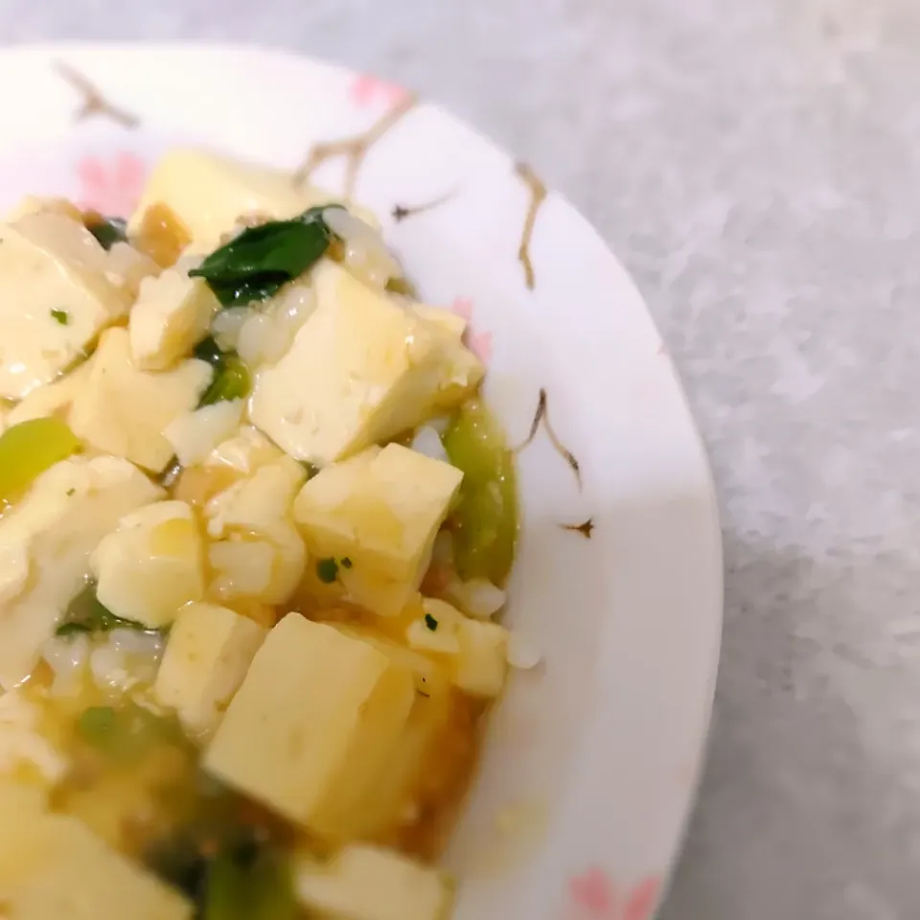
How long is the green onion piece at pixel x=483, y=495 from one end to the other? approx. 3.0 centimeters
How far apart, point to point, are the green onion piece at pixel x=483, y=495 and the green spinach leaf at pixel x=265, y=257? approx. 5.4 centimeters
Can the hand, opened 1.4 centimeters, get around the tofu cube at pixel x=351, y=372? no
